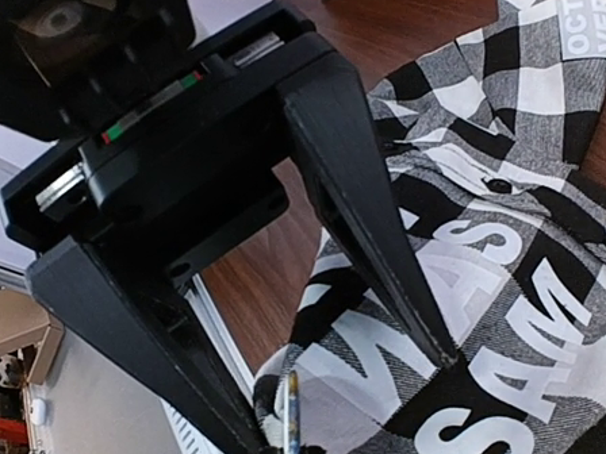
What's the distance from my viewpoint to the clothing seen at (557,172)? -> The clothing seen at (557,172) sits about 0.241 metres away.
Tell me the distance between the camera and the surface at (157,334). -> I'd say 0.101 metres.
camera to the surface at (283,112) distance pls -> Somewhere near 0.115 metres.
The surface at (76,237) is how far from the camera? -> Roughly 0.101 metres from the viewpoint.
